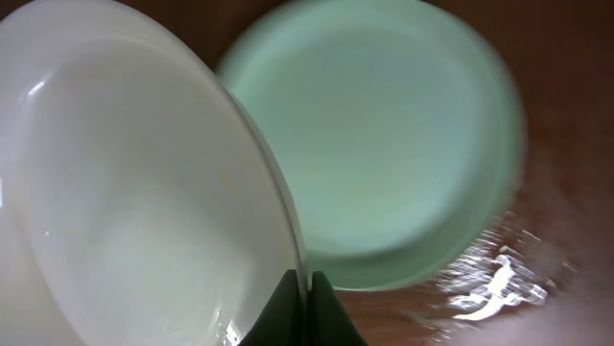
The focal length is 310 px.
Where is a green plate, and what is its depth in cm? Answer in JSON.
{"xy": [367, 82], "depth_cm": 20.3}
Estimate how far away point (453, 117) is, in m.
0.202
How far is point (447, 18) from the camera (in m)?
0.190
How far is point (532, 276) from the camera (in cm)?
21.8
